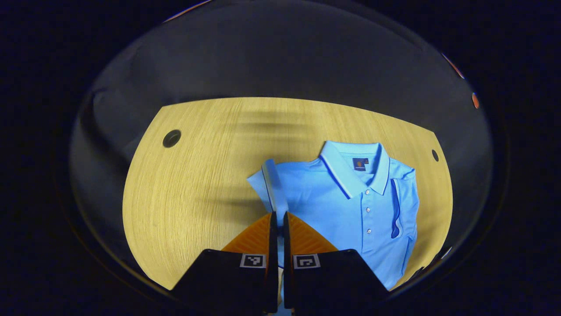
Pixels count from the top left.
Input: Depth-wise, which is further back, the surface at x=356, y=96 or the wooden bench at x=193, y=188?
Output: The surface at x=356, y=96
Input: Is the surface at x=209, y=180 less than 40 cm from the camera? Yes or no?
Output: Yes
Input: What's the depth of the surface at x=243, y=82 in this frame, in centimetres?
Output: 27.4 cm
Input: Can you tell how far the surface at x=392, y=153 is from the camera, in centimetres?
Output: 27.7 cm
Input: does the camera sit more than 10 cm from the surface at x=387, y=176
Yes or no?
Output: Yes
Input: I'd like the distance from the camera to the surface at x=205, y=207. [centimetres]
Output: 20.8 cm
